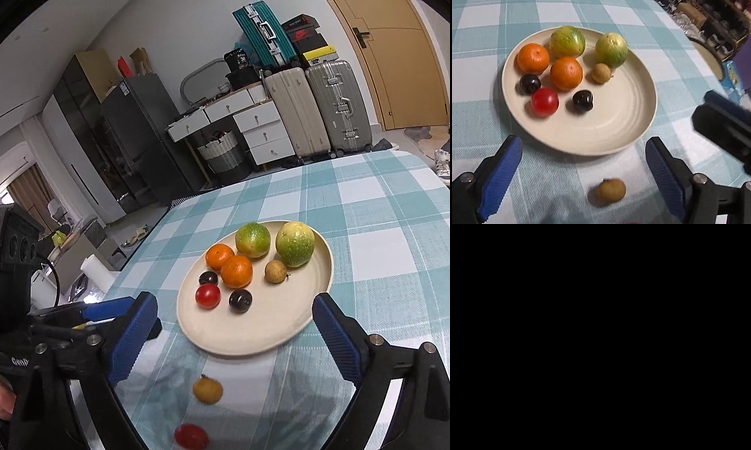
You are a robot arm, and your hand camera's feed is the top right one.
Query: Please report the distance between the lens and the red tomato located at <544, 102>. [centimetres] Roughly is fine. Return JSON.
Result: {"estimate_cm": 23}
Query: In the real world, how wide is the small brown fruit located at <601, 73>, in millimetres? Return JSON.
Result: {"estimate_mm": 28}
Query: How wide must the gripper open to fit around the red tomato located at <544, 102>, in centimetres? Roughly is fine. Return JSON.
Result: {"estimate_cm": 4}
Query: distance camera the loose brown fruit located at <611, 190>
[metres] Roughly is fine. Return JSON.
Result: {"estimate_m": 0.18}
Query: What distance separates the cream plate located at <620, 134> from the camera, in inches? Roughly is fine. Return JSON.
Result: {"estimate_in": 10}
